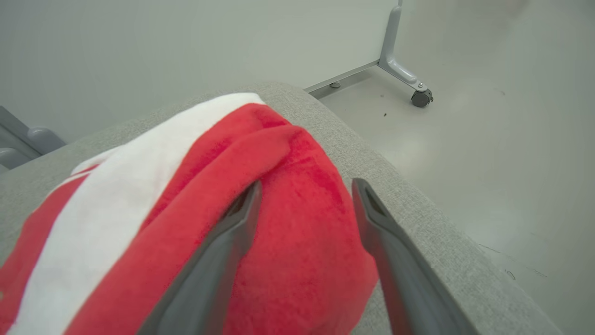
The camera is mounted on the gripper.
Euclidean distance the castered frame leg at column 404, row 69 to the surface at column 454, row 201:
440 mm.
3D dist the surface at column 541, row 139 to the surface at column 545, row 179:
157 mm.
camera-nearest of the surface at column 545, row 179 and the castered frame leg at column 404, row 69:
The surface at column 545, row 179.
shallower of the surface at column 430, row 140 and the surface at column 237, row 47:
The surface at column 237, row 47.
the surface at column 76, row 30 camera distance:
345 mm.
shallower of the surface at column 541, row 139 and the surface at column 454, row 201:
The surface at column 454, row 201.
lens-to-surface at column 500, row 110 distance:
705 mm.
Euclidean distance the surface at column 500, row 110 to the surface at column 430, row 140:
290 mm.
